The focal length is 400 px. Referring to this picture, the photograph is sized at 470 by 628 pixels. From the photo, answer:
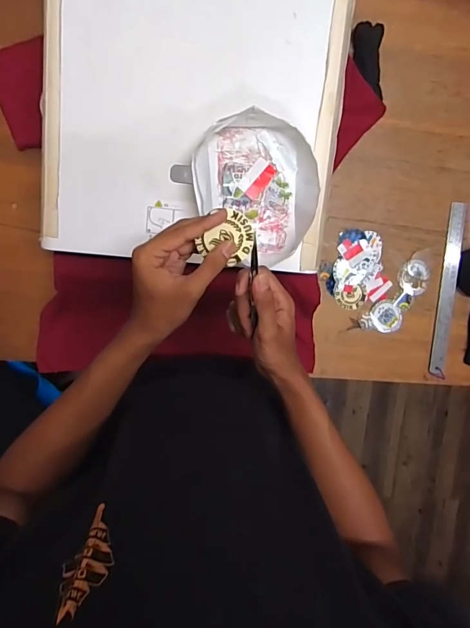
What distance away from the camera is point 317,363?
78.6 cm

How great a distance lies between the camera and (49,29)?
52.3cm

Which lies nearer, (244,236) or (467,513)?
(244,236)

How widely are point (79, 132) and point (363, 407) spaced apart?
1.47m

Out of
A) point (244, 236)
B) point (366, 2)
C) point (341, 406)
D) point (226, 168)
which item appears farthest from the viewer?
point (341, 406)

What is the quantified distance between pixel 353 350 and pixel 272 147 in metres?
0.42

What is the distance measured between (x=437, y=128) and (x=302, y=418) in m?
0.60

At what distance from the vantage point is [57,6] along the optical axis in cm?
51.7

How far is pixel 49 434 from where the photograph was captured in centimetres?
40.6

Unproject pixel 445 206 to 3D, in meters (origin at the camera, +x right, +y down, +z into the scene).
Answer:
(0.398, -0.202, 0.757)

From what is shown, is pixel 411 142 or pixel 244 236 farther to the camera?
pixel 411 142

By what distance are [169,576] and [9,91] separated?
771 millimetres

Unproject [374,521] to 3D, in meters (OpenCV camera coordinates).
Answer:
(0.161, 0.240, 0.464)

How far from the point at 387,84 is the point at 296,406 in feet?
1.98

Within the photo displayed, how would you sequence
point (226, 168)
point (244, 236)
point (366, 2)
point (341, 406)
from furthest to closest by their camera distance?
point (341, 406), point (366, 2), point (226, 168), point (244, 236)

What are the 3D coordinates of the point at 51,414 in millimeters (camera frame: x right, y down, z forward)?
(-191, 105, 416)

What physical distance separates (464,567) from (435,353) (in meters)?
1.57

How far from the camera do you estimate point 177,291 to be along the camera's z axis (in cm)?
40.0

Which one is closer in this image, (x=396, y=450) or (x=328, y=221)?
(x=328, y=221)

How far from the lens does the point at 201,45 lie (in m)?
0.54

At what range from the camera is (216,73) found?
1.787 feet

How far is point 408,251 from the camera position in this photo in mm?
766

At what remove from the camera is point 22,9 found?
0.67 meters
